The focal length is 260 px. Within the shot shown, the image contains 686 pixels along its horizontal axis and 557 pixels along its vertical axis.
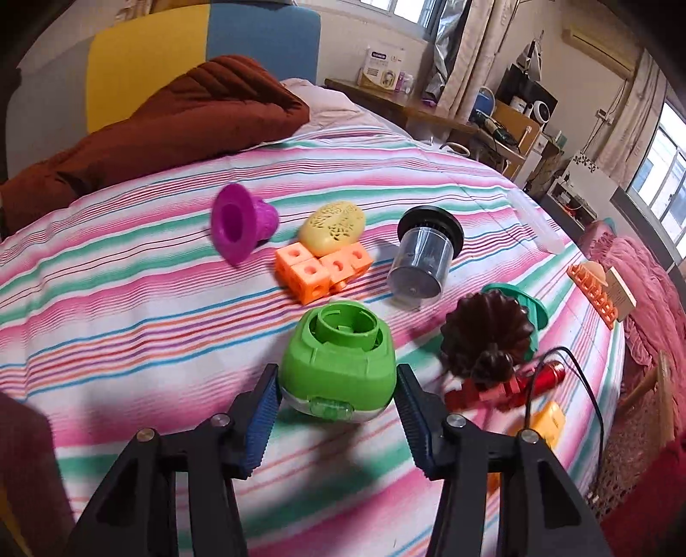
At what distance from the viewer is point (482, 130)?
1189 millimetres

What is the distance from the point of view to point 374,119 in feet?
1.528

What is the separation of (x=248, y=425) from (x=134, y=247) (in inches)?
7.30

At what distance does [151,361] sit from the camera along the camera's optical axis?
0.403 ft

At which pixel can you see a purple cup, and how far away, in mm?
(240, 223), 171 mm

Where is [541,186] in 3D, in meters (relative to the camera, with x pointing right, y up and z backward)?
(1.766, 0.977, -1.612)

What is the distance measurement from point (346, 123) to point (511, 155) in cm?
140.0

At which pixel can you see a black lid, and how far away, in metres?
(431, 216), 0.191 metres

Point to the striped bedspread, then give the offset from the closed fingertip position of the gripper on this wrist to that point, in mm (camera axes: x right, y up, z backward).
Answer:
(128, 308), offset (-141, 28, -7)

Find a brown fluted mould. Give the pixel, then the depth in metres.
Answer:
(486, 338), 0.136 metres

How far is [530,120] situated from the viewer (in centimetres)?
117.8

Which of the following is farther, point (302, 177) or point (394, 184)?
point (394, 184)

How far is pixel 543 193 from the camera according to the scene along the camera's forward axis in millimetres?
1638

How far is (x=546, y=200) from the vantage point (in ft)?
5.356

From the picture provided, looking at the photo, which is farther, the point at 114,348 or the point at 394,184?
the point at 394,184

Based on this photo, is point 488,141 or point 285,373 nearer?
point 285,373

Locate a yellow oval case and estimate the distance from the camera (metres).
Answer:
(332, 223), 0.197 metres

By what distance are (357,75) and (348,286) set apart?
1289mm

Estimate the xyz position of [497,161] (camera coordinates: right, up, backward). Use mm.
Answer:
(1139, 981, -1439)

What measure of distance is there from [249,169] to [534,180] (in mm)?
2443

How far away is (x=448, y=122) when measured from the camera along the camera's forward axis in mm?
777

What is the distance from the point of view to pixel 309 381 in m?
0.100
